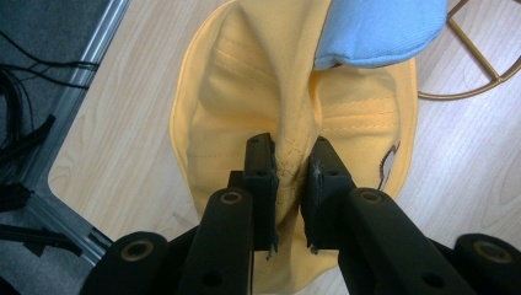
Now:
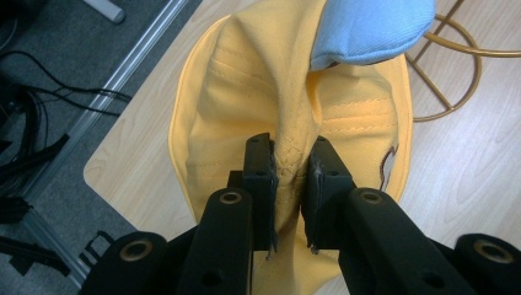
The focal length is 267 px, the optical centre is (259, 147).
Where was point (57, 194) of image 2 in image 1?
hidden
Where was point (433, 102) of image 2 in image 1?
[473, 72]
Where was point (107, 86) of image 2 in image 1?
[85, 58]
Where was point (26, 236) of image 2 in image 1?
[33, 220]
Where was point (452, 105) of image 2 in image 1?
[500, 74]
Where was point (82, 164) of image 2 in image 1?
hidden
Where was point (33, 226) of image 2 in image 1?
[38, 211]
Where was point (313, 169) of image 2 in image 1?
on the gripper
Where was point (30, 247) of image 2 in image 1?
[38, 232]
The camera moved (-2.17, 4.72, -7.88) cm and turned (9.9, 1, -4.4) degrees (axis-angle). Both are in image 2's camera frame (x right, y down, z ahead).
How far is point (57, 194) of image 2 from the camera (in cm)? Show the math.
In image 1: hidden, so can't triangulate
Estimated depth ≈ 115.2 cm
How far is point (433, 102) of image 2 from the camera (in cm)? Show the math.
In image 1: (473, 72)
Lens distortion: small
Corrected for the turn = (473, 72) rotated by (-9.9, -1, 4.4) degrees = (463, 136)
Disparity in y = 136 − 102 = 34 px
Pixels from centre = 136 − 147 = -11 px
Depth = (focal length × move down − pixels from centre × move ahead) / disparity = (267 × 4.72 − (-11) × (-7.88)) / 34 = (1260.24 − 86.68) / 34 = 1173.56 / 34 = 34.5 cm
